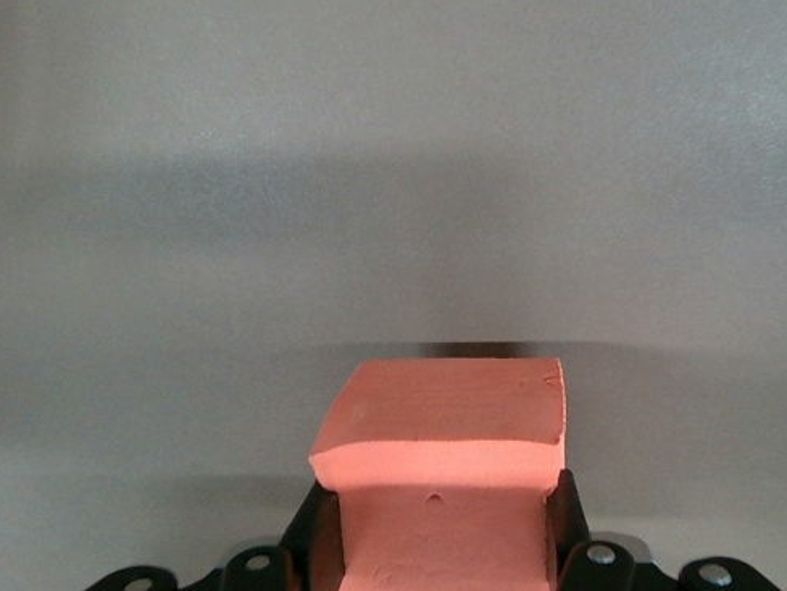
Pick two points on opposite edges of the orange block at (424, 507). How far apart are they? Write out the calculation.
Actual span ≈ 4.6 cm
Edge pixels: (341, 507), (544, 507)
Span in pixels = 544 - 341 = 203 px
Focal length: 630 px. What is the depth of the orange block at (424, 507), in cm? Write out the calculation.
Distance = focal length · actual span / span in pixels = 630 · 4.6 / 203 = 14.3 cm
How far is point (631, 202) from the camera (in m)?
0.204
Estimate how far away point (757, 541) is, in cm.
22.3
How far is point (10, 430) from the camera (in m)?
0.245
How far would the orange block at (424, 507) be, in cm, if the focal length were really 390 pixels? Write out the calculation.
Distance = focal length · actual span / span in pixels = 390 · 4.6 / 203 = 8.8 cm
